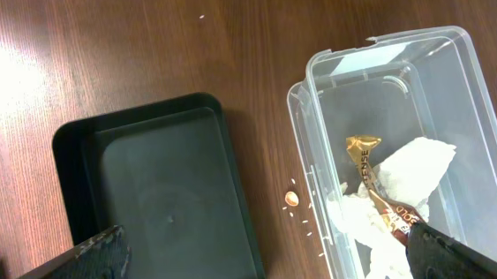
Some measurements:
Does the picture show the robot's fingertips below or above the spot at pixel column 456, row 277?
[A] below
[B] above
B

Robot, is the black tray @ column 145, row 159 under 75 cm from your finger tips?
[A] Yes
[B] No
A

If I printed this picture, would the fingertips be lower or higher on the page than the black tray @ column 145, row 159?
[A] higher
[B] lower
B

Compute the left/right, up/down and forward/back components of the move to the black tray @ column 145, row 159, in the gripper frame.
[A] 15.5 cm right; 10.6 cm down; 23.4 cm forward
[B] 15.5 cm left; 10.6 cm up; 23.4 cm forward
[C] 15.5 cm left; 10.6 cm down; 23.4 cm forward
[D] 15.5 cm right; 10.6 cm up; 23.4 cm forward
C

